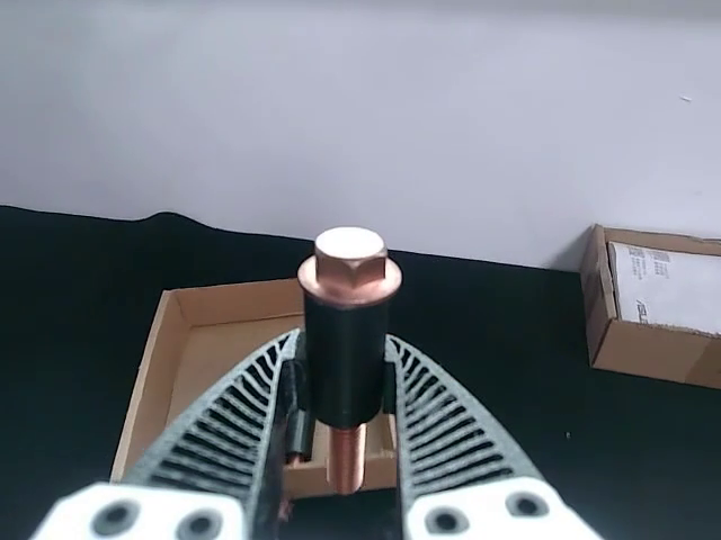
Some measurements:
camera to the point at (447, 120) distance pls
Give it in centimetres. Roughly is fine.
Somewhere near 39 cm.
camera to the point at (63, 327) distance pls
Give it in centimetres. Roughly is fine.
Somewhere near 41 cm.
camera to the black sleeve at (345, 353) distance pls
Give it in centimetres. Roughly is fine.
Somewhere near 11 cm.
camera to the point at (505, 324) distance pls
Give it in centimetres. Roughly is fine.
Somewhere near 40 cm.
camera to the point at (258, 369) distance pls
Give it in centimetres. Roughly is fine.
Somewhere near 11 cm.
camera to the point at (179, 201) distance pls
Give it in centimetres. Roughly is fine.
Somewhere near 49 cm.
